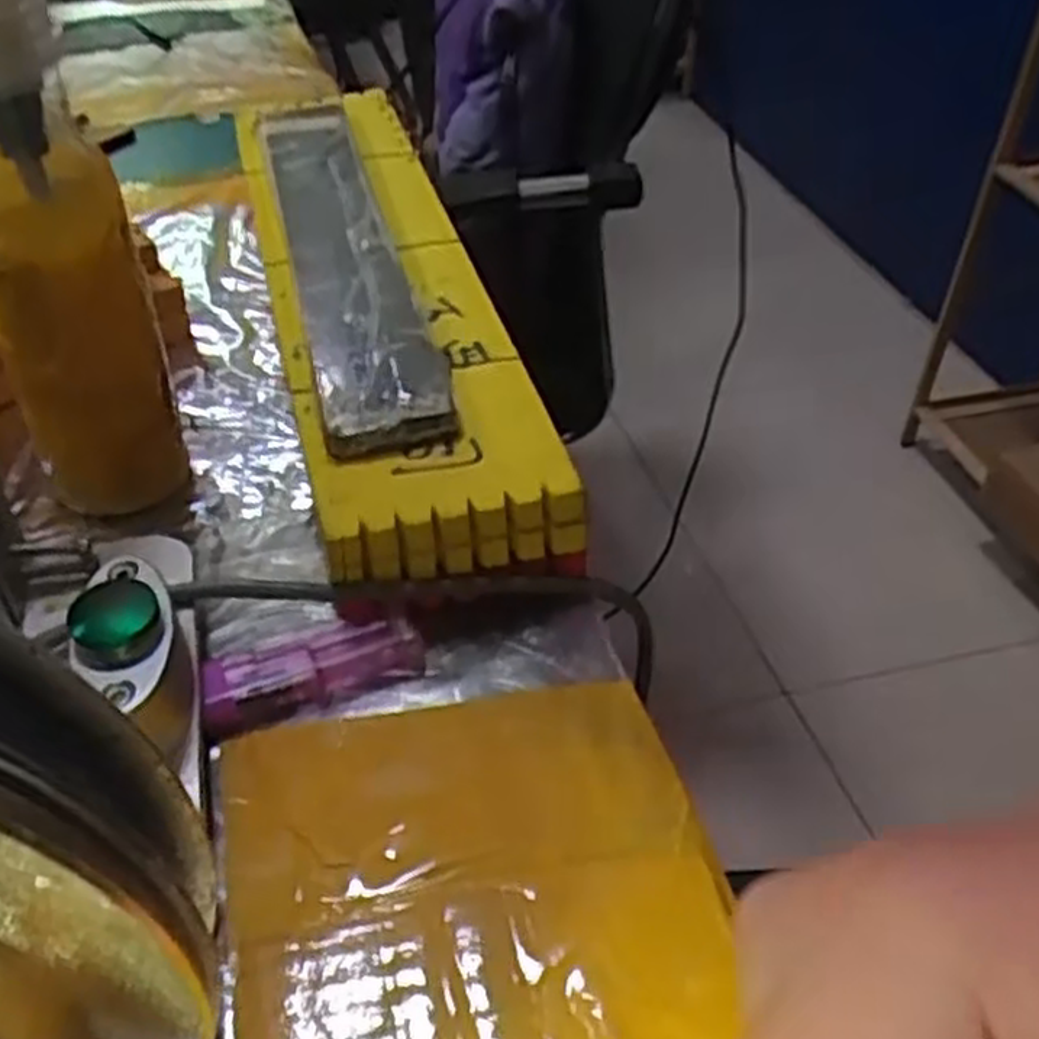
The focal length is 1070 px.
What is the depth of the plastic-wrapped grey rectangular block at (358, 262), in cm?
43.9
